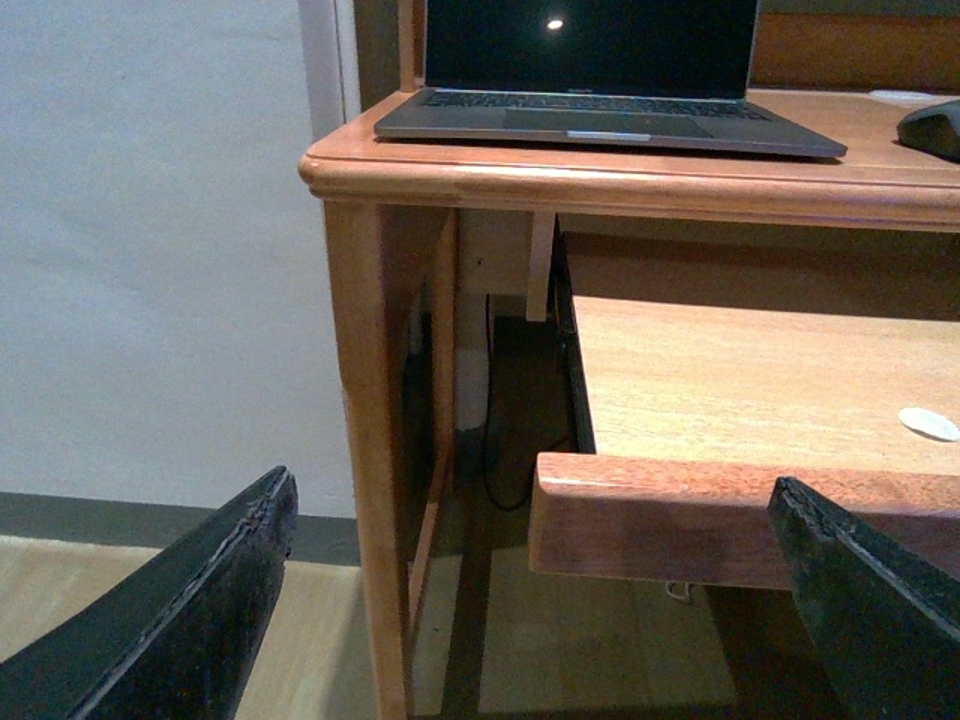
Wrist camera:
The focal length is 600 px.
How far should I advance the hand so its fingertips are level with the small white disc seen at 921,420?
a: 8 centimeters
b: 15 centimeters
-> b: 15 centimeters
Quick one: is the small white disc seen at 921,420 leftward of the tool tip?
a: Yes
b: No
-> b: No
